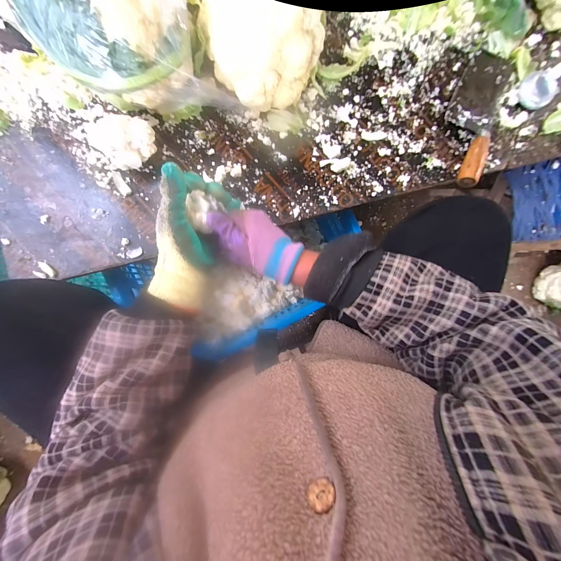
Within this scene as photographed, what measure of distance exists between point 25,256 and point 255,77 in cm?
48.0

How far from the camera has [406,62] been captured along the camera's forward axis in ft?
1.548

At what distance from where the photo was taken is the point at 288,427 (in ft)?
0.640

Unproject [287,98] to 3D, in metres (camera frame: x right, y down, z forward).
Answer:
(0.012, -0.300, 0.398)

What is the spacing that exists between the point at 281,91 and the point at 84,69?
265 mm

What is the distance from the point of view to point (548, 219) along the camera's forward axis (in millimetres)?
603

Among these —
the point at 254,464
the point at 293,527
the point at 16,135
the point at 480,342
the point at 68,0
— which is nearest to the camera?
the point at 293,527

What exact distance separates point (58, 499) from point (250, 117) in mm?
539

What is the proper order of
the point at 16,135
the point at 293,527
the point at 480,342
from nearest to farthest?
the point at 293,527
the point at 480,342
the point at 16,135

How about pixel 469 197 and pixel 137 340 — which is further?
pixel 469 197

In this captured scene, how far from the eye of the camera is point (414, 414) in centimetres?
19.4

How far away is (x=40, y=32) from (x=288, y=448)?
52.2 centimetres

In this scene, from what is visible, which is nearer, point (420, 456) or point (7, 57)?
point (420, 456)

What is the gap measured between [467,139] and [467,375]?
0.467 m

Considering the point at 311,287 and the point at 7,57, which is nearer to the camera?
the point at 311,287

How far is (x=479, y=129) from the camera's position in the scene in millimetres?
457

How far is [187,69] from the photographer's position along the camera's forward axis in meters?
0.344

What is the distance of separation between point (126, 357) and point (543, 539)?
32.7 centimetres

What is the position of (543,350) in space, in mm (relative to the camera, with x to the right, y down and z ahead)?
(209, 55, 192)

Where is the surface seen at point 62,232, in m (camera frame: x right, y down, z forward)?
(-0.373, -0.082, 0.414)

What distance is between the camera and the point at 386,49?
1.526 ft

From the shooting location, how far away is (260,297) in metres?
0.573

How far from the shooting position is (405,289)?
28.2 centimetres
